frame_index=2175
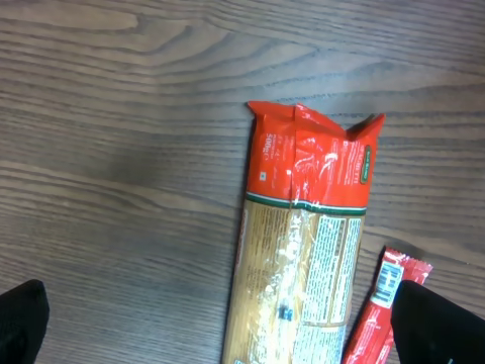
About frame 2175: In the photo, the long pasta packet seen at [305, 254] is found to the right of the gripper.
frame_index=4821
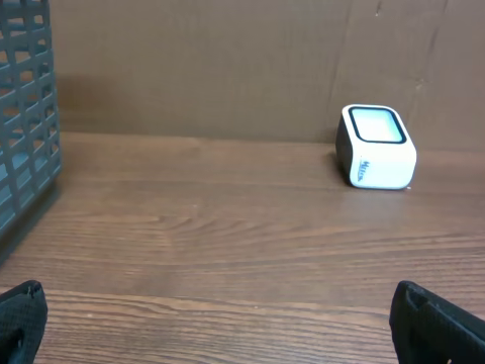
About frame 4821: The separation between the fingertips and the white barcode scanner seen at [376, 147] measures 0.431 m.
